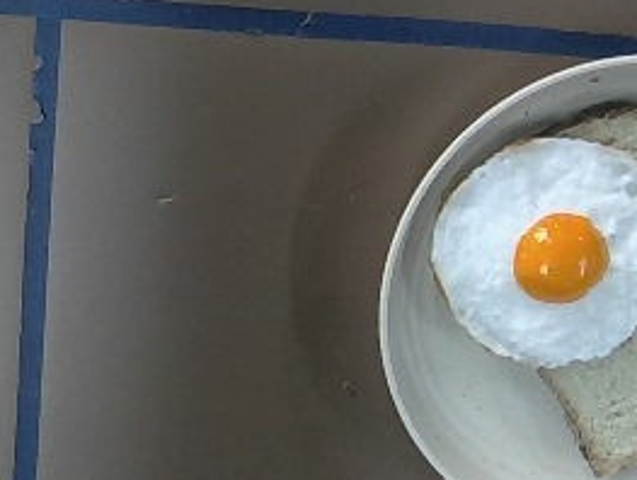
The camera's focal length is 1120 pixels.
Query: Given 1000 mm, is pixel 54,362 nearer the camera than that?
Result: Yes.
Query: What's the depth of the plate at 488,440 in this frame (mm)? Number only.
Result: 485
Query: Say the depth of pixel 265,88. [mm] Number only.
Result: 449
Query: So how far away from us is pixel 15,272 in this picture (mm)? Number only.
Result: 452
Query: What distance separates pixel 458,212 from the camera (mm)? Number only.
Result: 443
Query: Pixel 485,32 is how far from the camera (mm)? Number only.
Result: 455
